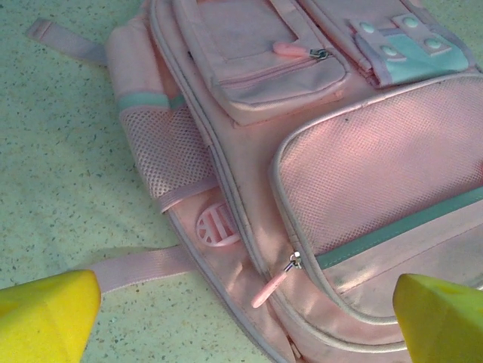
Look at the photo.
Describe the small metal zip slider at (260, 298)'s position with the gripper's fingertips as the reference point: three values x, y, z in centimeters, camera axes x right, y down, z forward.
[1.1, 4.1, 9.5]
